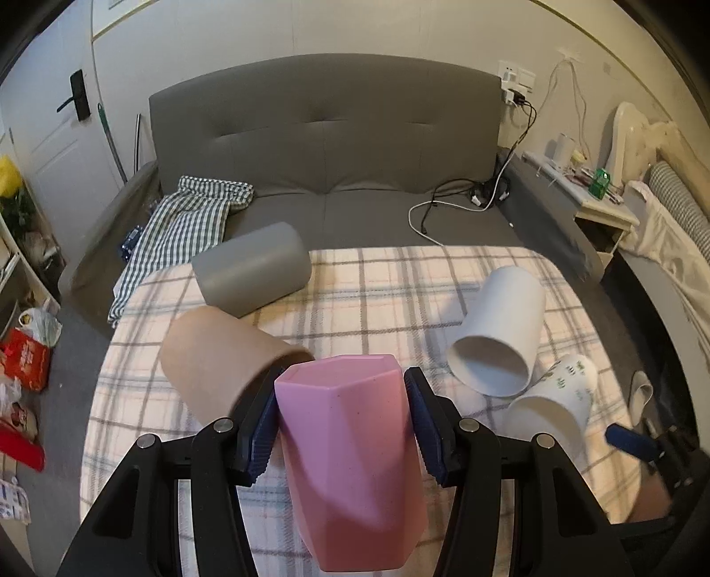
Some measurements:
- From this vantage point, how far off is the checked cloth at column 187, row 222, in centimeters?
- Estimated at 61.4 centimeters.
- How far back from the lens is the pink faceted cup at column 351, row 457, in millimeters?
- Estimated at 77 millimeters.
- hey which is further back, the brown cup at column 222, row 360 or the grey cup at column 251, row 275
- I'd go with the grey cup.
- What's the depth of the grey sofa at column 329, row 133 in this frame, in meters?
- The camera is 0.687 meters from the grey sofa at column 329, row 133.
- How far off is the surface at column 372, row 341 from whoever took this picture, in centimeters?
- The camera is 24.0 centimeters from the surface at column 372, row 341.
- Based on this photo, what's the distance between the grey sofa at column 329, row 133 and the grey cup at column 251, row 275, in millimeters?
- roughly 663 millimeters
